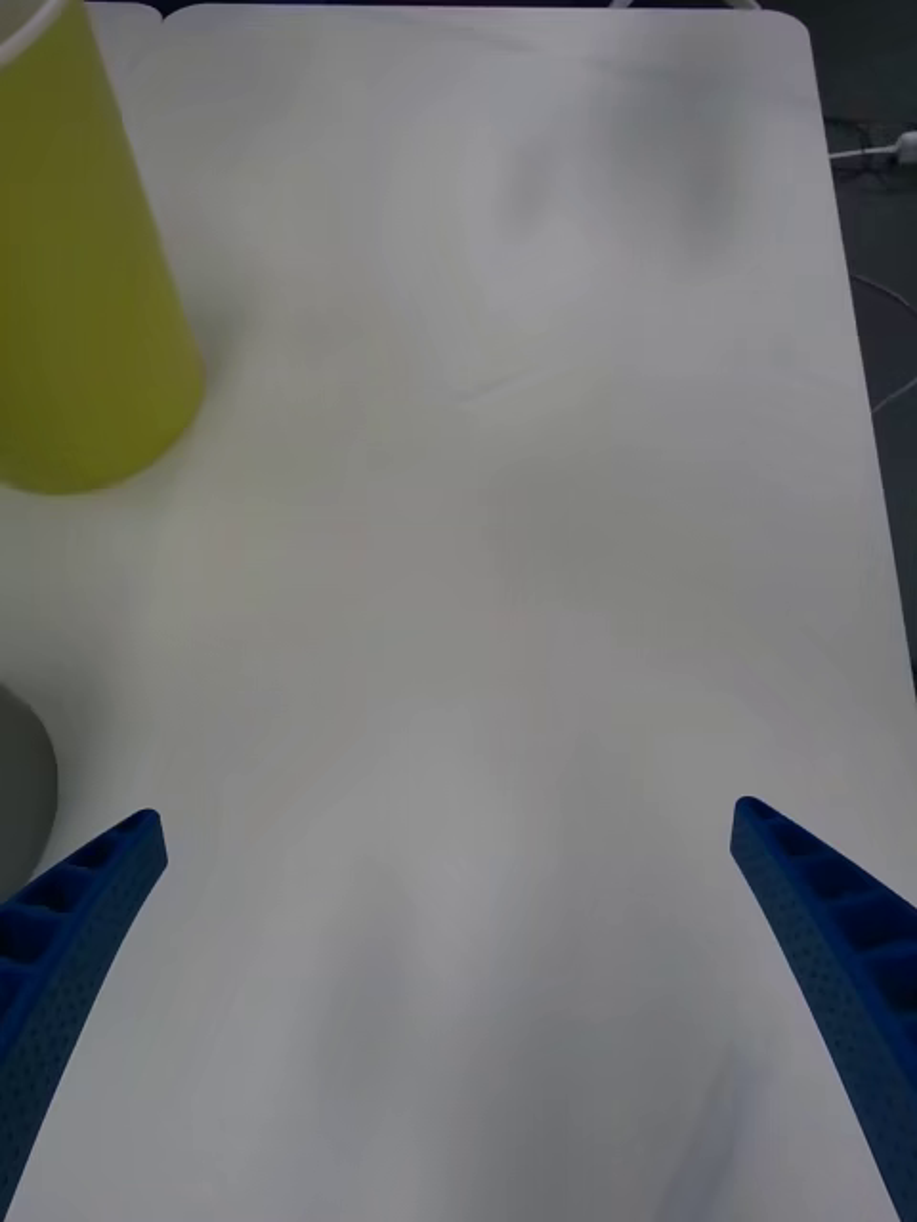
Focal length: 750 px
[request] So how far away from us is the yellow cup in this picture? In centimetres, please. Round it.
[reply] Approx. 40 cm.
